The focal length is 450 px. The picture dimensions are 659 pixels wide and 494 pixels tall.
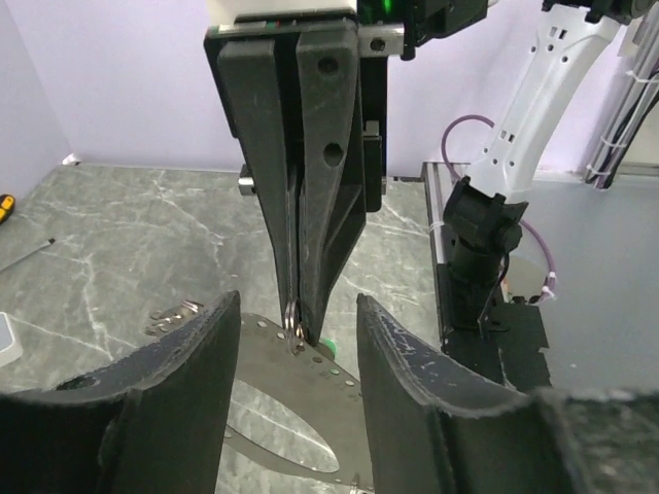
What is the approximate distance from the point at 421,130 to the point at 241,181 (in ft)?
2.058

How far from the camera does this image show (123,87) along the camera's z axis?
794 mm

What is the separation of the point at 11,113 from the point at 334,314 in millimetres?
654

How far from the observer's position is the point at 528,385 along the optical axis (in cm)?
49.7

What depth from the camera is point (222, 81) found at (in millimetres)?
170

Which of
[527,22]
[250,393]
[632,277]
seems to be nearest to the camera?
[250,393]

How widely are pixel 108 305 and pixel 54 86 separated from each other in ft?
1.590

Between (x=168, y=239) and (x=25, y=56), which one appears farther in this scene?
(x=25, y=56)

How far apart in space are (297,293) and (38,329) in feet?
1.705

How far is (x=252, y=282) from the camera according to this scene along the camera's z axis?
0.618 metres

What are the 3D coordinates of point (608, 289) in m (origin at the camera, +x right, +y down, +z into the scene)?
(0.376, 0.058, 0.607)

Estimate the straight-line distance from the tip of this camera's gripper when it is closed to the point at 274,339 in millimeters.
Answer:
43

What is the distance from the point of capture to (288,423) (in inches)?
18.37

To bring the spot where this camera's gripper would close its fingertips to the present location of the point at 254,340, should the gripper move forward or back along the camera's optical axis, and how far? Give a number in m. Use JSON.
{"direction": "forward", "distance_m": 0.037}

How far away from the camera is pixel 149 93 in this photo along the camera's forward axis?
79.7cm

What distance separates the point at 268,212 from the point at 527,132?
0.383 meters

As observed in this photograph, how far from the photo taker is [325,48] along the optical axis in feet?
0.519

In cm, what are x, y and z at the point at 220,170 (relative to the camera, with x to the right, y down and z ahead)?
(-20.5, -14.4, 83.3)

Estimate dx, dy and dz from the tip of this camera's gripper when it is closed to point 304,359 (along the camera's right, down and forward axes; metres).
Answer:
(0.000, 0.029, 0.038)

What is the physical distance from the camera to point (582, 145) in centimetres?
79.0

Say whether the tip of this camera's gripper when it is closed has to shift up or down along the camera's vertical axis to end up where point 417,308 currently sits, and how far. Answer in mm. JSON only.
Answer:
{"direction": "down", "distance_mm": 62}

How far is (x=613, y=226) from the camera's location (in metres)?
0.706

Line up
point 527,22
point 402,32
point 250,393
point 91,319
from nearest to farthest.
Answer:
1. point 402,32
2. point 250,393
3. point 91,319
4. point 527,22

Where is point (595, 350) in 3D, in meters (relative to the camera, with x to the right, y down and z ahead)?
(0.316, 0.123, 0.534)

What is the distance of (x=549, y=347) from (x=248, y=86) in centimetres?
50.3

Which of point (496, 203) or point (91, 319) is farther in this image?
point (91, 319)

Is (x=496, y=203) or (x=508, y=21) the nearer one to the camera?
(x=496, y=203)
